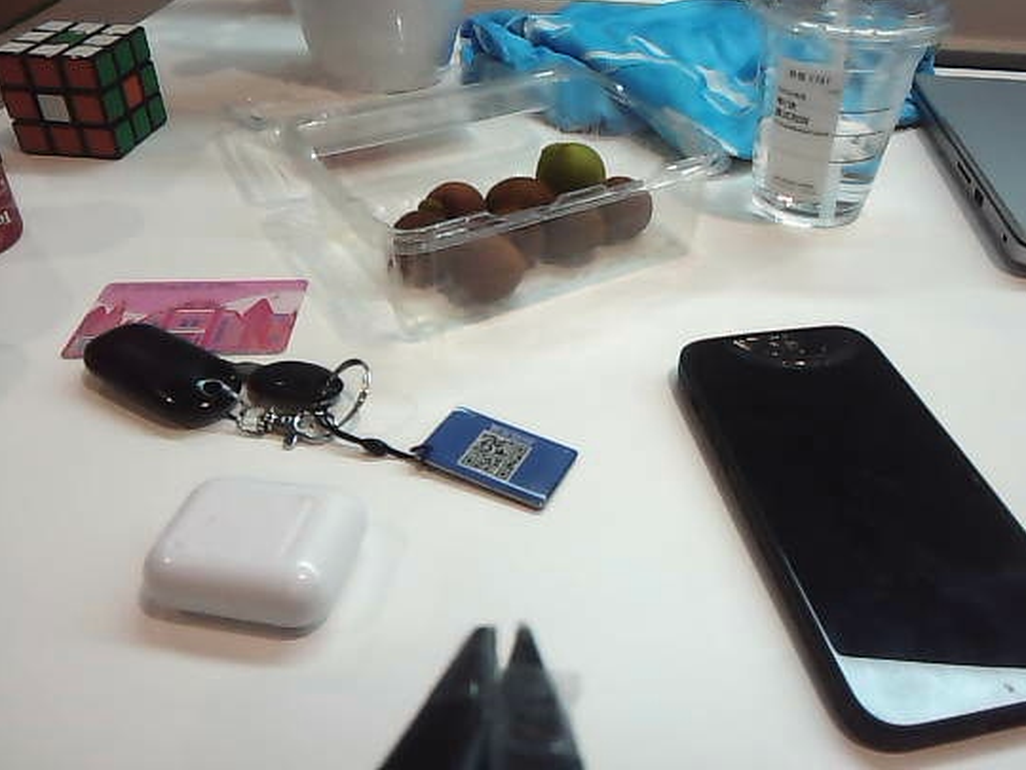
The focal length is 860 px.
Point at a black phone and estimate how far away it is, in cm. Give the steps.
Pixel: (893, 533)
Edge pixels: (709, 339), (1010, 728)
Size in pixels = √((1010 − 709)² + (728 − 339)²) = 492 px
Physical size ≈ 16.3 cm
Distance from the camera = focal length × physical size ÷ size in pixels = 860 × 16.3 ÷ 492 = 28.5 cm
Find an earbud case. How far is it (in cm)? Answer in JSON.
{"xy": [257, 550], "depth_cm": 24.0}
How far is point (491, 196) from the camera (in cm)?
40.6
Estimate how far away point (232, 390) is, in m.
0.31
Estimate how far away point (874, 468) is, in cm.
28.9
